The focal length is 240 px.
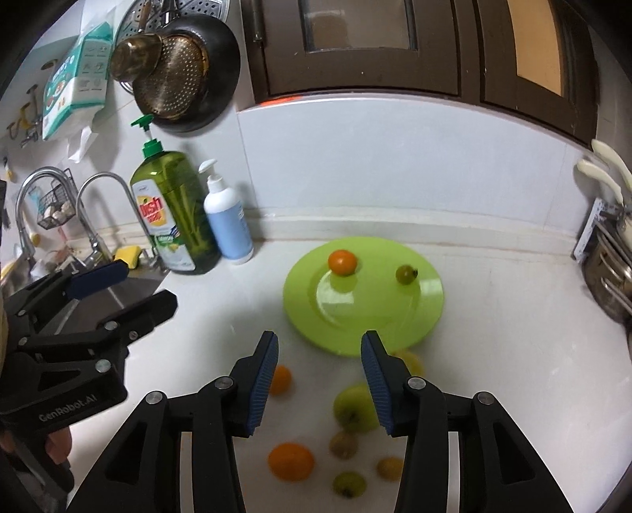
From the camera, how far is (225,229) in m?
0.368

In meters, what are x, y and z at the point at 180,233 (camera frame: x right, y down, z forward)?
(-0.225, -0.063, 0.347)

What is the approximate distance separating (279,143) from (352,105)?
0.132 metres

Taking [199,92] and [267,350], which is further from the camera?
[199,92]

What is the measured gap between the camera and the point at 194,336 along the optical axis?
0.310m

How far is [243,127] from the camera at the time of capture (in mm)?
338

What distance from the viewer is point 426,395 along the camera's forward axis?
6.8 cm

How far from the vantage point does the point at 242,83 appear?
306 millimetres

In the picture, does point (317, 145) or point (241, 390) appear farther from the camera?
point (317, 145)

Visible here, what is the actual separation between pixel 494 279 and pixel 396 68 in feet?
1.287

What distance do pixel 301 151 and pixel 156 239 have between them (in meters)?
0.292

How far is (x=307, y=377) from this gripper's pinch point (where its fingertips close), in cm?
15.4

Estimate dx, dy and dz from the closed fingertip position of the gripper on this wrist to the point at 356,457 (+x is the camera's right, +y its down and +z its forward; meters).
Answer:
(0.035, 0.143, 0.055)

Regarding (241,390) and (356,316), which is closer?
(241,390)

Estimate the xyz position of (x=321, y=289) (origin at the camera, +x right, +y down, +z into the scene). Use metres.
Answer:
(0.003, 0.026, 0.350)

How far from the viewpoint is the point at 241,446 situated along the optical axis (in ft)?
0.647

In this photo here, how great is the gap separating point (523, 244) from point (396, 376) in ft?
1.592

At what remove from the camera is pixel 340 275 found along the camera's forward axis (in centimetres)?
35.6

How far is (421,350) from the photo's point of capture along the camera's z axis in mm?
265

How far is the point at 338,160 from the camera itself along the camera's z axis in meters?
0.359

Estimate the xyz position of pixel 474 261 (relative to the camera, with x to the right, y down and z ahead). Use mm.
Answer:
(276, -19, 370)

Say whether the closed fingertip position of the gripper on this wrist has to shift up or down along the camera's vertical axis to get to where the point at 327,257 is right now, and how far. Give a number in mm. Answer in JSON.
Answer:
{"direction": "up", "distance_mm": 59}

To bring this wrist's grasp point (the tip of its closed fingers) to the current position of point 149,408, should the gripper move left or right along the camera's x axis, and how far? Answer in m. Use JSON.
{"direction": "left", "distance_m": 0.057}

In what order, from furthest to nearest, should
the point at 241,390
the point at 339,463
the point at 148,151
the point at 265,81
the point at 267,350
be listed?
the point at 265,81
the point at 148,151
the point at 339,463
the point at 267,350
the point at 241,390

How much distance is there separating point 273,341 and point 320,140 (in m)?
0.331

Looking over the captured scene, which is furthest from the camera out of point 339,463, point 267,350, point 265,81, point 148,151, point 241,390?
point 265,81

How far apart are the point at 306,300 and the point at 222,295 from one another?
143 millimetres
